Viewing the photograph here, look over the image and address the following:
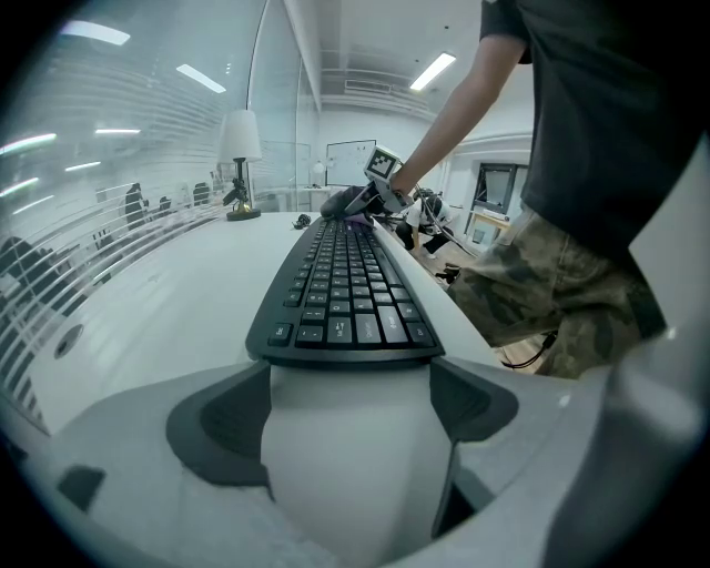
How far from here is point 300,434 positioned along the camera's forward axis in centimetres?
6.7

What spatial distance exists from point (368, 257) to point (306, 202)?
2.39m

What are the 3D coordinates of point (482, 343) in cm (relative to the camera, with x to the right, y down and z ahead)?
(11.6, 5.6, 12.5)

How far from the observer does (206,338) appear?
0.11 meters

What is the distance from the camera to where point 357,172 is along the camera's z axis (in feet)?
9.12

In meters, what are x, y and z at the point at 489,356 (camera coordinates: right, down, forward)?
(0.115, 0.064, 0.111)

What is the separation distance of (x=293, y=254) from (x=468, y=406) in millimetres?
223

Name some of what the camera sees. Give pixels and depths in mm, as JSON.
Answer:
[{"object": "keyboard", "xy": [344, 298], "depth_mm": 140}]

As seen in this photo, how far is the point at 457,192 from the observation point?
3.11 m

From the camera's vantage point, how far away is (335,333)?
0.11 m

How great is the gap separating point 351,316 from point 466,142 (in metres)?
4.35

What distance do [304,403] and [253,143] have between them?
2.266ft

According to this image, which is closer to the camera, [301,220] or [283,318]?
[283,318]

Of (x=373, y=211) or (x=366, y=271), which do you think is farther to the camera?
(x=373, y=211)

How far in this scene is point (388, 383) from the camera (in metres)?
0.10

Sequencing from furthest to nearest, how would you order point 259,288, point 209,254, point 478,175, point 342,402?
1. point 478,175
2. point 209,254
3. point 259,288
4. point 342,402

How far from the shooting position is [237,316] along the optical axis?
0.14 metres

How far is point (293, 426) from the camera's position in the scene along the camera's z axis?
0.07m
